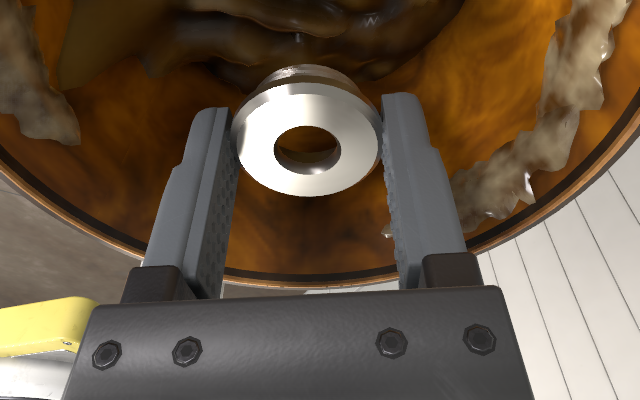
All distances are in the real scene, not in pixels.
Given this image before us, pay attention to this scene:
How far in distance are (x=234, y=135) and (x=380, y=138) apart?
39 millimetres

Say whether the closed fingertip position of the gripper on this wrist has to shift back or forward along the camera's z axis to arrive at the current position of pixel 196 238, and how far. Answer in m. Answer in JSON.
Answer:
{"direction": "back", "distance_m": 0.034}

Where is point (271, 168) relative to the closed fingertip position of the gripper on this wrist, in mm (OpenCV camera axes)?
(-10, 14, -3)

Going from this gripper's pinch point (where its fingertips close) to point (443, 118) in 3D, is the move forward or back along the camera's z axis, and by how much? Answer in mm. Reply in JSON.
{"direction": "forward", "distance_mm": 22}

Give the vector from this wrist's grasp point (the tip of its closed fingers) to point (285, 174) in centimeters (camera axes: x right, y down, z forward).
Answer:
(-0.7, 1.5, -0.1)

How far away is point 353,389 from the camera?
0.06 meters

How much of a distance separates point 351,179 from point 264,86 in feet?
0.13

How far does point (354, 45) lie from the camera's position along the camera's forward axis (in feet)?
0.54

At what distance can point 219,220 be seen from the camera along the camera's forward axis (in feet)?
0.34

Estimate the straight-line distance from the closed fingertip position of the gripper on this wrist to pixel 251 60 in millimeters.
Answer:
49

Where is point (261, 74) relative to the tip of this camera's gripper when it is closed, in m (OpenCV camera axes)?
(-0.020, -0.027, 0.046)

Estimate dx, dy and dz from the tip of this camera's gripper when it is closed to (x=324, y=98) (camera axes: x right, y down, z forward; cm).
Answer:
(0.5, -0.2, -2.2)

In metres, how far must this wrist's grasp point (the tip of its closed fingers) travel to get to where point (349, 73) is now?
0.06

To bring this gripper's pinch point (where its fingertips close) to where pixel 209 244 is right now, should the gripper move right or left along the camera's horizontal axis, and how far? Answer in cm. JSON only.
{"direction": "left", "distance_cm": 2.1}

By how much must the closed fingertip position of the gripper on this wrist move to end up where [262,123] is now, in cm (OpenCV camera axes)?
(-1.1, 0.3, -1.6)

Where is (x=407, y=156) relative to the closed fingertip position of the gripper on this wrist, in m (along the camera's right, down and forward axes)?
(0.024, 0.013, -0.025)

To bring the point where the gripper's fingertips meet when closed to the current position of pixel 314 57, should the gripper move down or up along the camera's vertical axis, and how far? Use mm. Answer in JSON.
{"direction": "up", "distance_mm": 32}

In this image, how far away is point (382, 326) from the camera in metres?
0.07

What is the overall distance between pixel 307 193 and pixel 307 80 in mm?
40

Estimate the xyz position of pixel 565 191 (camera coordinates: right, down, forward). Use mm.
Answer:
(60, -2, 106)
